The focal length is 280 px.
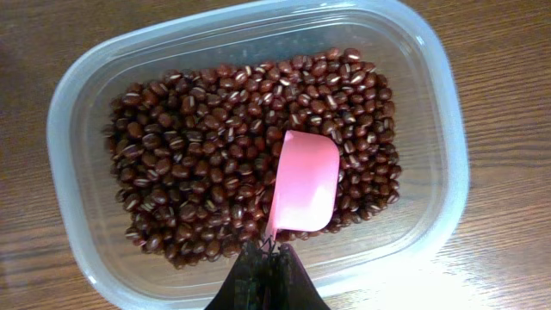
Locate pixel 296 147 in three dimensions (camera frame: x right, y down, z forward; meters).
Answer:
(0.010, -0.003, 0.114)

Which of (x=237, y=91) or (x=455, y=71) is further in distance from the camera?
(x=455, y=71)

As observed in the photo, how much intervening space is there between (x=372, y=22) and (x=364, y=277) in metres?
0.15

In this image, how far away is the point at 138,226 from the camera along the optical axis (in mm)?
125

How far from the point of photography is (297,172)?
0.11 meters

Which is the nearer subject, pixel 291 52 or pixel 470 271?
pixel 291 52

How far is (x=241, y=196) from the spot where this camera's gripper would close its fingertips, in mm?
40

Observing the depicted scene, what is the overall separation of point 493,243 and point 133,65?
235 millimetres

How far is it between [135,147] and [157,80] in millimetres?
32

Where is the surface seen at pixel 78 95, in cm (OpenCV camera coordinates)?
(-7.8, -2.4, 11.0)

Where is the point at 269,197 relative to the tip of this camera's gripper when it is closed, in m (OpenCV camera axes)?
(-0.002, -0.015, 0.036)

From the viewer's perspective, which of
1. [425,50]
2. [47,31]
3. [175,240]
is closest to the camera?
[425,50]

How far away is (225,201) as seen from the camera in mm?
130

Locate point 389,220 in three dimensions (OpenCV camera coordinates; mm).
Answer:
(76, 43, 183)

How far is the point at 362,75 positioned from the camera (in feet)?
0.45

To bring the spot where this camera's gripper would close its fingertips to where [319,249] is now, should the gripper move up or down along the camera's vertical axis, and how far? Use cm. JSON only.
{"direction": "down", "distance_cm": 2.7}

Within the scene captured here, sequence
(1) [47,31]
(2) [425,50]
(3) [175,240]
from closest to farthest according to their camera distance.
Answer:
1. (2) [425,50]
2. (3) [175,240]
3. (1) [47,31]

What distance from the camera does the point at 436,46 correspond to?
10.7cm

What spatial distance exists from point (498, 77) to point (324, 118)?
0.13m

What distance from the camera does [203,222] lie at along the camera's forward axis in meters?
0.13

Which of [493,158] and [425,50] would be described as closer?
[425,50]

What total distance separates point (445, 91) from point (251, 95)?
83 mm

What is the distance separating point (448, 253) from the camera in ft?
0.60

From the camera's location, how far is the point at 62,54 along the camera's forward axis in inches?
7.15

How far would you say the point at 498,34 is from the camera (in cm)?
18.2

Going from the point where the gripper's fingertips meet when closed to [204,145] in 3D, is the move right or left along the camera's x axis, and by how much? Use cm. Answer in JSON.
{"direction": "left", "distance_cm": 3.1}

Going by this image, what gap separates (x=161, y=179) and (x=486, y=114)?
203mm
